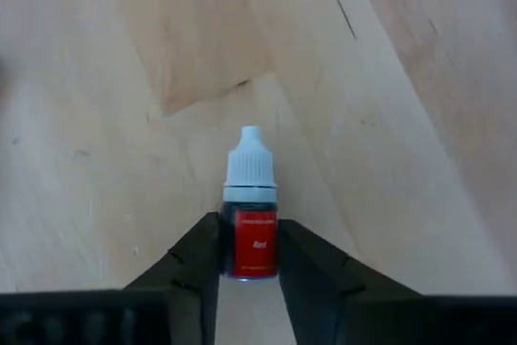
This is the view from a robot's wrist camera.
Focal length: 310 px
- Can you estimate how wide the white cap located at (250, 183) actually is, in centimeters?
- 1.4 centimeters
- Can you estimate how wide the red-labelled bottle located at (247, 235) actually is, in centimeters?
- 1.6 centimeters
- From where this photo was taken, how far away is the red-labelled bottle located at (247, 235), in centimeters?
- 9.2 centimeters
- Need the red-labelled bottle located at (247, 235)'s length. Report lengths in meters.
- 0.050 meters
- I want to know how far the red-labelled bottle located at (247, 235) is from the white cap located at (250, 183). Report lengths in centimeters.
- 1.6 centimeters
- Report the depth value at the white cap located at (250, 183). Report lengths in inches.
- 3.8 inches
